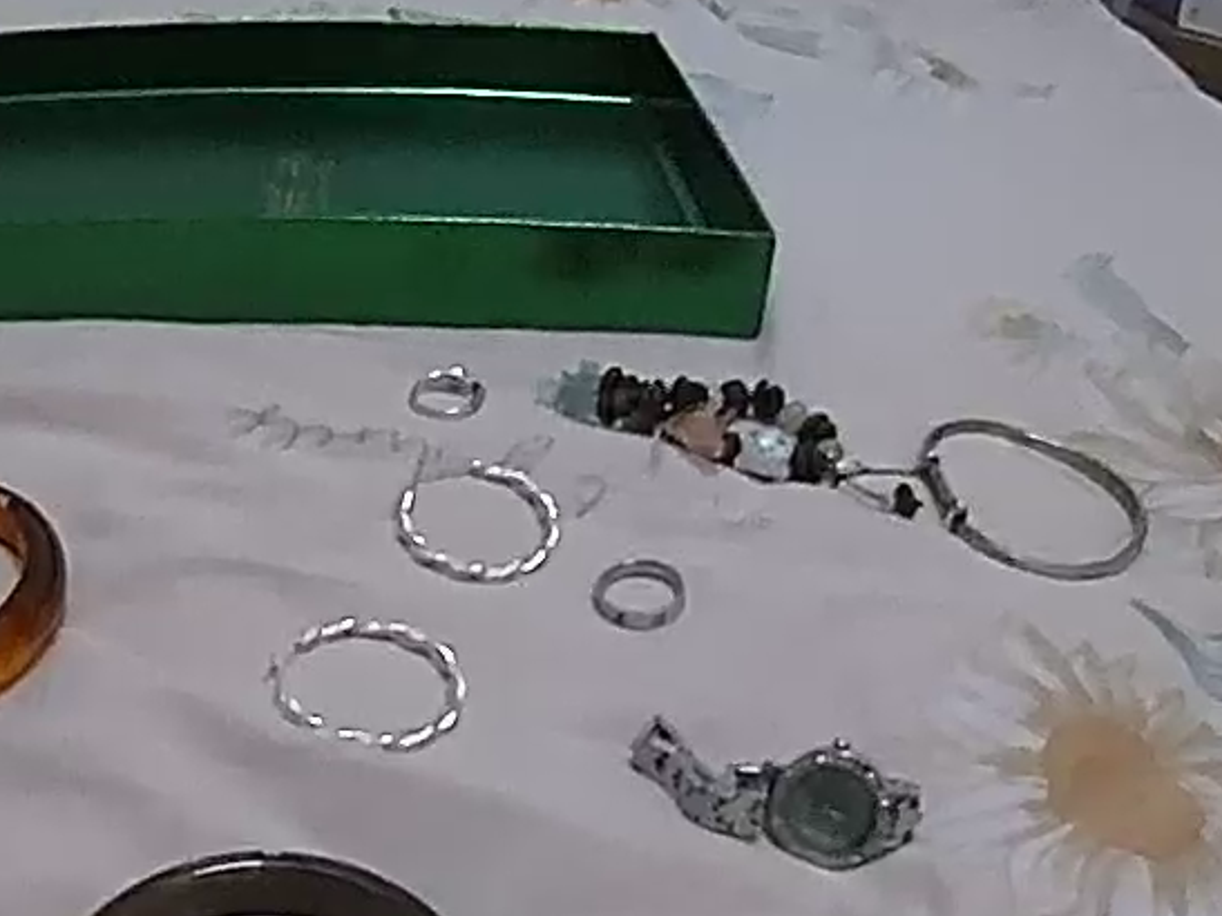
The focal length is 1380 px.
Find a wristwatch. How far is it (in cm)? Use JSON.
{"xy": [818, 805], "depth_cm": 25.7}
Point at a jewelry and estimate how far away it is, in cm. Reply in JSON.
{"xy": [249, 885], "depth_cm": 23.6}
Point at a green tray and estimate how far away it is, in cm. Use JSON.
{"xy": [74, 170], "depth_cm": 48.6}
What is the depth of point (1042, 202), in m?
0.535
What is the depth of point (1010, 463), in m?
0.361
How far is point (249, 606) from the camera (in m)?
0.296
